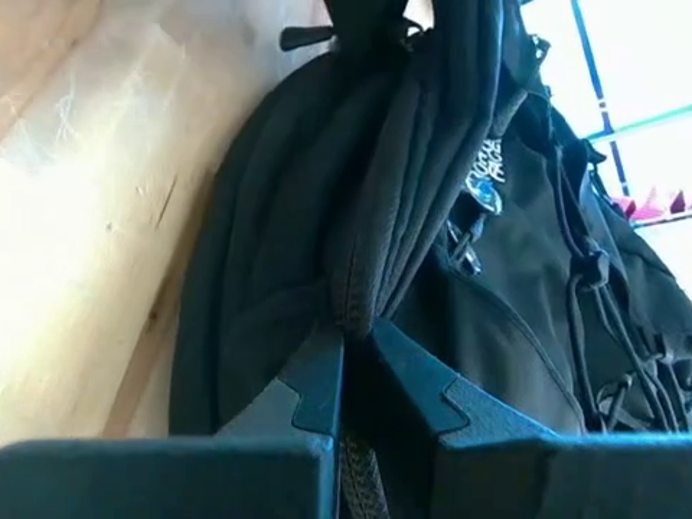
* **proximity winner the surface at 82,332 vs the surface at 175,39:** surface at 82,332
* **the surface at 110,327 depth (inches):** 5.5
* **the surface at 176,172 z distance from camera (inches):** 6.8
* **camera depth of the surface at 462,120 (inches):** 4.9
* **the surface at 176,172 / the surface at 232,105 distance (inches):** 2.0
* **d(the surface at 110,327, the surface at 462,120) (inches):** 4.7
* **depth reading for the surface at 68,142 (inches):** 5.4
